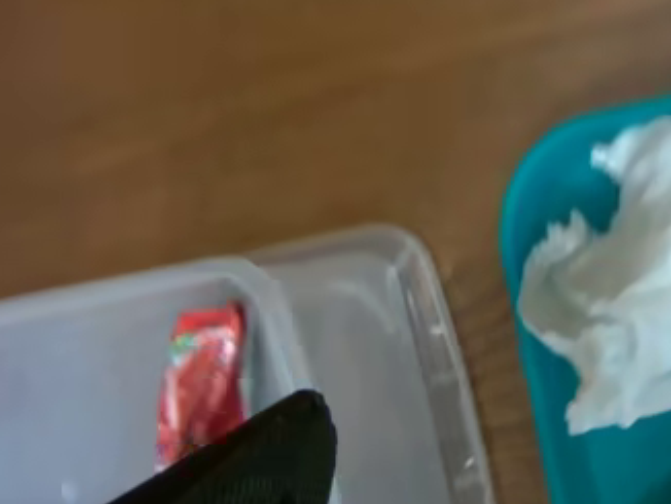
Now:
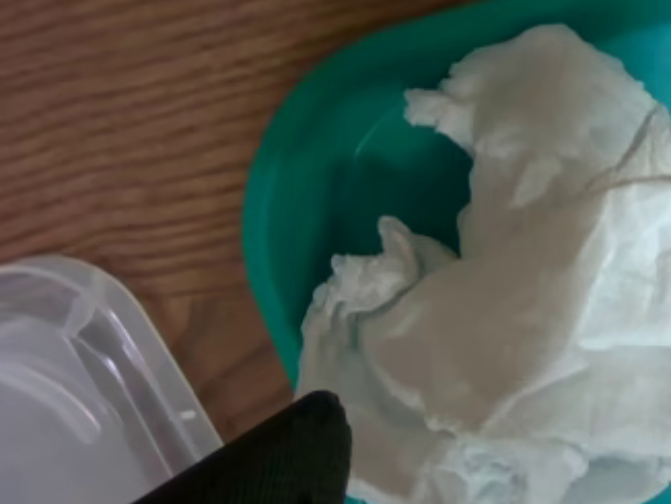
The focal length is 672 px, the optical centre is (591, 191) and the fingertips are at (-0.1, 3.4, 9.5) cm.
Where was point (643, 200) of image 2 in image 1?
out of view
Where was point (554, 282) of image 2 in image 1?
[658, 236]
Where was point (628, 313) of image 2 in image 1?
out of view
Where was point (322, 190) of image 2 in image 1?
[542, 196]
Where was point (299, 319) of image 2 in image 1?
[523, 262]
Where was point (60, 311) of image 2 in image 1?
[393, 256]
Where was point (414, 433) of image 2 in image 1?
[580, 317]
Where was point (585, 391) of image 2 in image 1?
[669, 293]
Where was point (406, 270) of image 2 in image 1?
[581, 239]
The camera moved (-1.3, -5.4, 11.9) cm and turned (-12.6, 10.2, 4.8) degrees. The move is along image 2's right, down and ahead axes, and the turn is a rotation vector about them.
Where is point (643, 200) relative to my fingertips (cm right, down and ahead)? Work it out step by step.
Same point in image 1: out of view, so can't triangulate
Depth ≈ 11.7 cm
Right of the camera = (x - centre x) × depth / focal length = (643 - 591) × 11.7 / 672 = 0.9 cm
Down from the camera = (y - centre y) × depth / focal length = (200 - 191) × 11.7 / 672 = 0.2 cm
From the fingertips = (right, down, depth) - fingertips = (0.9, 0.2, 11.7) - (-0.1, 3.4, 9.5) = (1.0, -3.2, 2.2) cm
Is that point where the fingertips would close? no
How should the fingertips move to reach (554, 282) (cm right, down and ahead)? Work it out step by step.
Same point in image 1: (658, 236)
Lens distortion: small
Corrected for the turn = (658, 236) rotated by (12.6, -10.2, -4.8) degrees = (535, 86)
Disparity in y = 86 - 282 = -196 px
Pixels from centre = 86 - 191 = -105 px
Depth = (focal length × move down - pixels from centre × move ahead) / disparity = (672 × (-5.4) - (-105) × 11.9) / (-196) = (-3628.8 - (-1249.5)) / (-196) = -2379.3 / (-196) = 12.1 cm
Right of the camera = (x - centre x) × depth / focal length = (554 - 591) × 12.1 / 672 = -0.7 cm
Down from the camera = (y - centre y) × depth / focal length = (282 - 191) × 12.1 / 672 = 1.6 cm
From the fingertips = (right, down, depth) - fingertips = (-0.7, 1.6, 12.1) - (-0.1, 3.4, 9.5) = (-0.6, -1.8, 2.6) cm
Is that point where the fingertips would close? no
